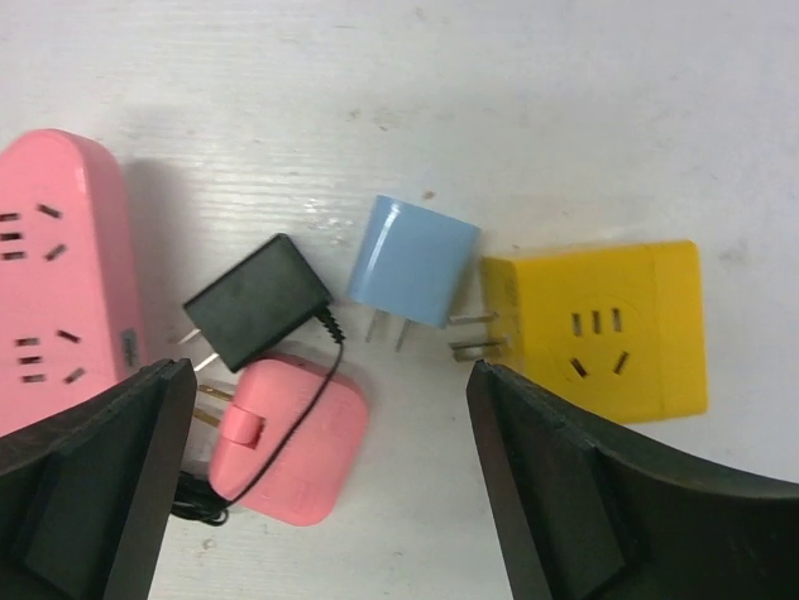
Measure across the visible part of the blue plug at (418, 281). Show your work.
Physical span: about 3.9 cm
Opposite edges: (357, 260), (453, 294)
Span in pixels = sqrt((453 - 357)^2 + (294 - 260)^2) = 102 px
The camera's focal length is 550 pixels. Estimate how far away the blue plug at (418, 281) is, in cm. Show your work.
Depth = focal length * physical span / span in pixels = 550 * 3.9 / 102 = 21.0 cm
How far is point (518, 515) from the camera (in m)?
0.112
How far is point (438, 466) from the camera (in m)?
0.244
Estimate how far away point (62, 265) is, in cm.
18.0
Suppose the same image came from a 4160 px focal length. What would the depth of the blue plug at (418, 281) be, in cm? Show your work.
Depth = focal length * physical span / span in pixels = 4160 * 3.9 / 102 = 159.1 cm
